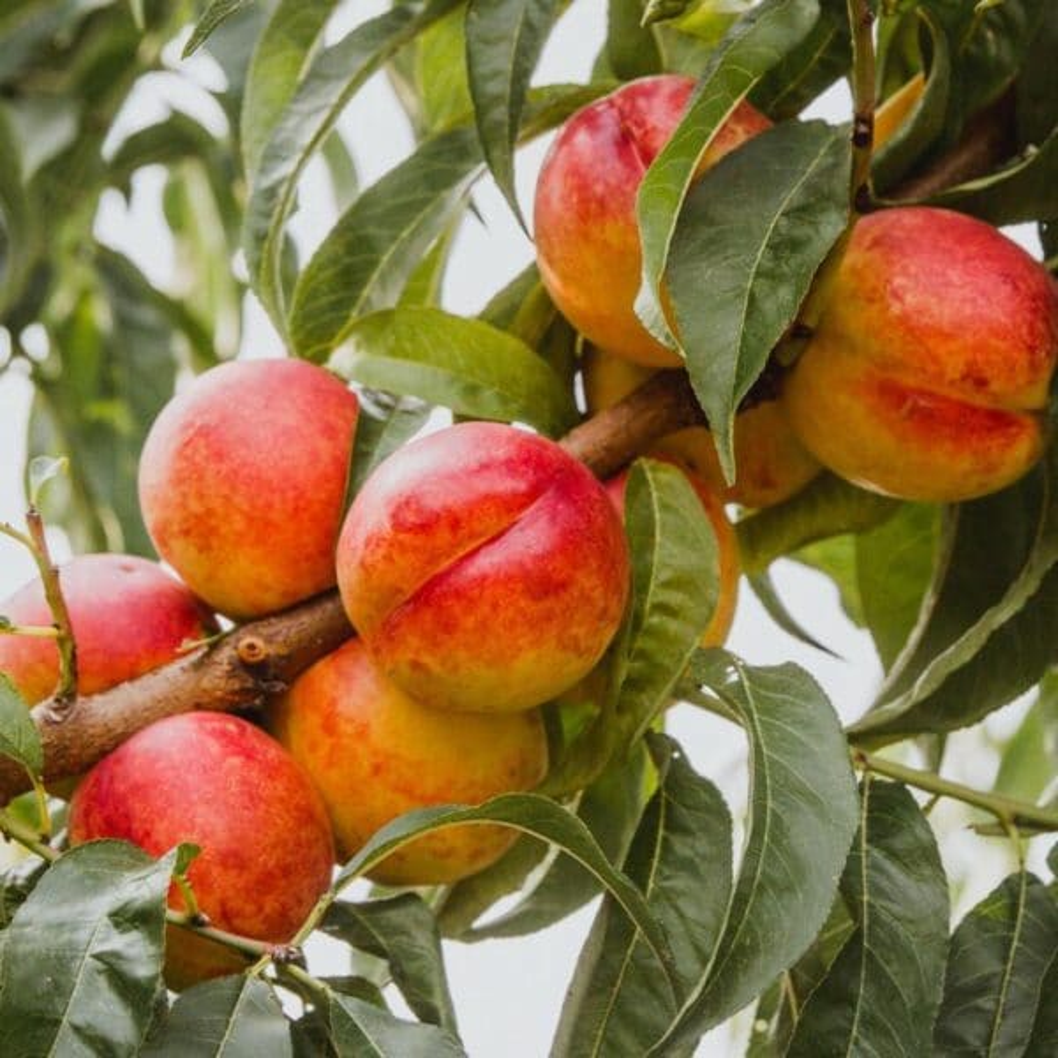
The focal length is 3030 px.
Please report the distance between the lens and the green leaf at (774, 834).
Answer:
Its depth is about 66 cm.
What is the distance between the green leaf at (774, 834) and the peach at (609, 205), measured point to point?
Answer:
17 cm
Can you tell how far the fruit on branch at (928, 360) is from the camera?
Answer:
About 73 cm.
